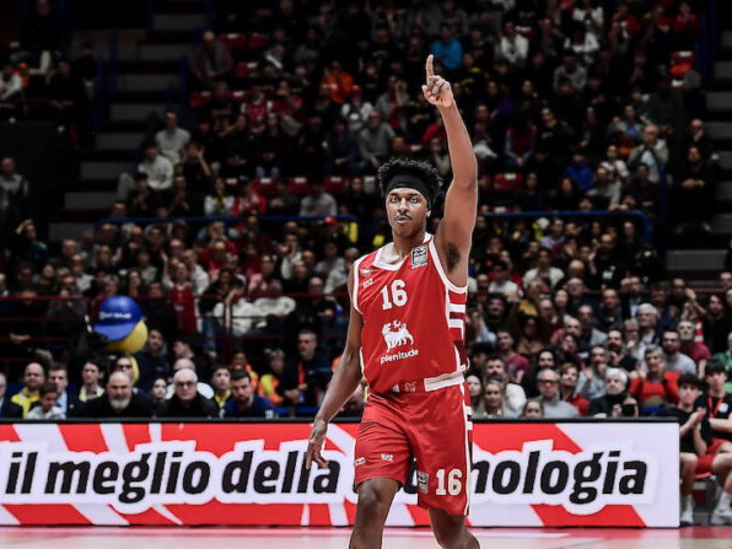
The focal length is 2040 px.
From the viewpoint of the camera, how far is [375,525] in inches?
330

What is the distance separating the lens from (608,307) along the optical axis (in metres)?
21.0

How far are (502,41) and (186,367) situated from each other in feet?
27.9

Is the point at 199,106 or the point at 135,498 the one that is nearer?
the point at 135,498

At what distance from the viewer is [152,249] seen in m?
23.9

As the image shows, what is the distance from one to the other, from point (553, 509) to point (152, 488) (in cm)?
352

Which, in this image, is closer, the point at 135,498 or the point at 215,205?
the point at 135,498

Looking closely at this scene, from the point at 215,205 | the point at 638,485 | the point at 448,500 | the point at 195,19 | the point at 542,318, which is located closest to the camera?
the point at 448,500

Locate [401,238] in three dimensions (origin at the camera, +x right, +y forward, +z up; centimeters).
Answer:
(15, 875, 15)

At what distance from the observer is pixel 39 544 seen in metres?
16.2

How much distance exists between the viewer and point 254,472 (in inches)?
701

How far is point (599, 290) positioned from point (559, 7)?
5.63m

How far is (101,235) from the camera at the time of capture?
24.7 m

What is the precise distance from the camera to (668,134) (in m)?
24.3

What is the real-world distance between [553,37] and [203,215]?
4.98 metres

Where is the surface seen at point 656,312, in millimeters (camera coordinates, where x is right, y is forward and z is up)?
(2932, 20524, -384)

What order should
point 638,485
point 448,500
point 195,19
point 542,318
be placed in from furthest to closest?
point 195,19 → point 542,318 → point 638,485 → point 448,500

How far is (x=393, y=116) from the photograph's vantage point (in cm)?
2583

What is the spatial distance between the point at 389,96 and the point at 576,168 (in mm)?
2897

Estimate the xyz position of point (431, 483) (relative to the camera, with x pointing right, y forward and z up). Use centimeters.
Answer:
(28, 856, -88)

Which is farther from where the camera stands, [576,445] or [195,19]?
[195,19]

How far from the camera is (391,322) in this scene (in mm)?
8686

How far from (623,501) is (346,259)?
6726 mm
